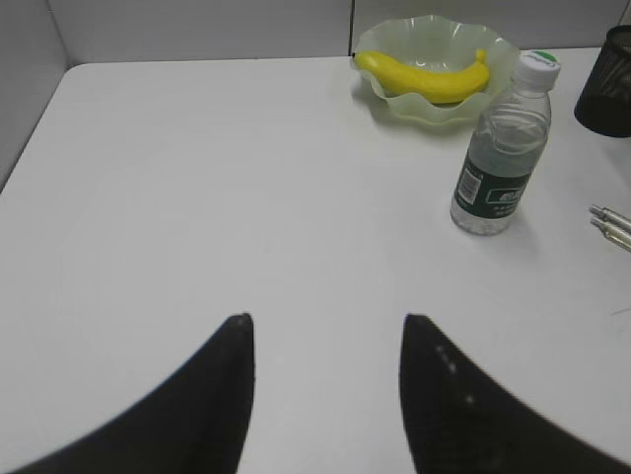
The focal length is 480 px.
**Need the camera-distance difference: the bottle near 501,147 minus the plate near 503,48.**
-232mm

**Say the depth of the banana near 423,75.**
596mm

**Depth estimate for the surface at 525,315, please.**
408mm

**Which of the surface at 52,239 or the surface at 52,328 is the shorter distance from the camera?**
The surface at 52,328

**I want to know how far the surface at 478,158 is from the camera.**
418mm

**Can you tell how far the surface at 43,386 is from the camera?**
362mm

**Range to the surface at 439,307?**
412mm

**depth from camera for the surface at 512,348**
387mm

